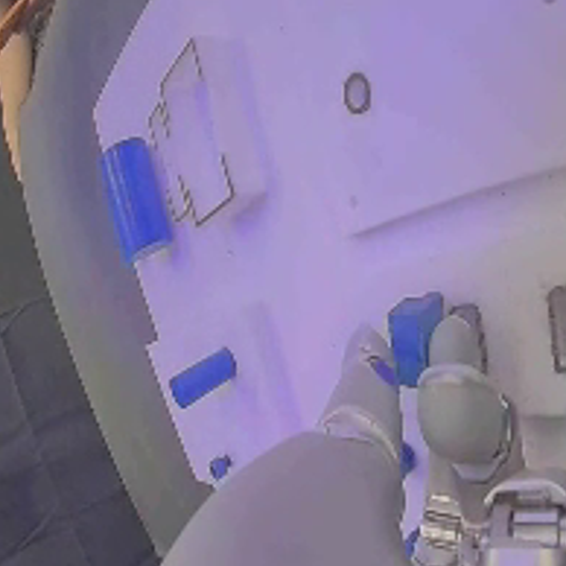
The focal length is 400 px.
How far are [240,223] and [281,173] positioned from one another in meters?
0.042

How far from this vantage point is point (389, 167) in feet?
0.467

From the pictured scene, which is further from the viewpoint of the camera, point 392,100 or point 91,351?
point 91,351

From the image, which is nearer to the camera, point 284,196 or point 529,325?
point 529,325

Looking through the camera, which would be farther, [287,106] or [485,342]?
[287,106]

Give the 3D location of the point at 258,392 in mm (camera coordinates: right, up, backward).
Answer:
(-15, -51, -233)

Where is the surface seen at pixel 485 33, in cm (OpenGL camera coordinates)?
(5.6, 6.5, -10.7)

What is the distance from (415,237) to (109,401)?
0.507 m

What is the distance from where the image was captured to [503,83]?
10.6 centimetres

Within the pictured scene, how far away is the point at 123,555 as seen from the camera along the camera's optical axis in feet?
3.274

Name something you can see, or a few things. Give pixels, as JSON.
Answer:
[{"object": "small blue peg", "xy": [415, 336]}]

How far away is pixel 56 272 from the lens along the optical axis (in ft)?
1.842

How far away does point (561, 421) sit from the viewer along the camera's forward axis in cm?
11.1

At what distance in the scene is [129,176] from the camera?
0.257 meters

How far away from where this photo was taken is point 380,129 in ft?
0.465

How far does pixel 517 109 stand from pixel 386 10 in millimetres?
54

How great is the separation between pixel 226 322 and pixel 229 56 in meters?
0.117

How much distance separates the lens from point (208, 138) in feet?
0.648
